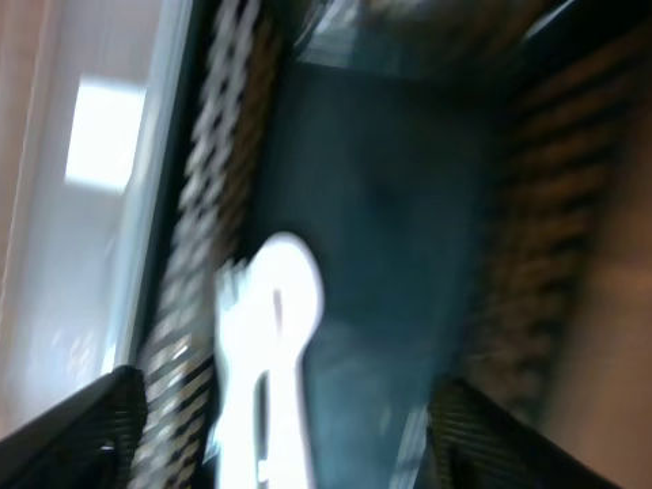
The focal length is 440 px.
Input: Is the white spoon at [284, 272] still farther away than 2 inches along the line the tool tip is pointing? (yes/no)
Output: yes
Input: If the jaws kept going straight ahead, would they pass within 0.56 inches of the white spoon at [284, 272]? (yes/no)
Output: no
